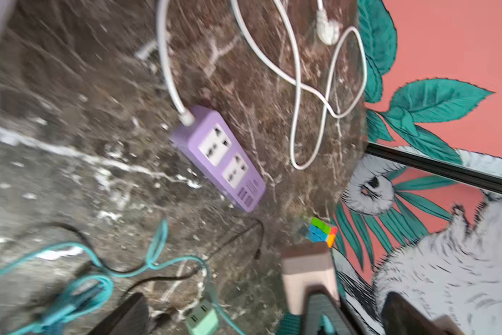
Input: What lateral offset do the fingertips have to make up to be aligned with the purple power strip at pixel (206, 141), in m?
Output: left 0.060
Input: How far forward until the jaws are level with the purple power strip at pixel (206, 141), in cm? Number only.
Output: 17.5
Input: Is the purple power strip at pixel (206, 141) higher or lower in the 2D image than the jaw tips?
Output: higher
